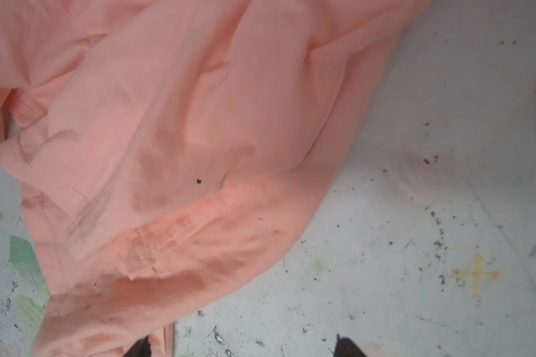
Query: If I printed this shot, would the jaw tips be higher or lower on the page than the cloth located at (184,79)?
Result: lower
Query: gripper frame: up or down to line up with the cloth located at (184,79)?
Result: up
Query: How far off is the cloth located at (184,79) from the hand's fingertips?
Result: 5.4 in
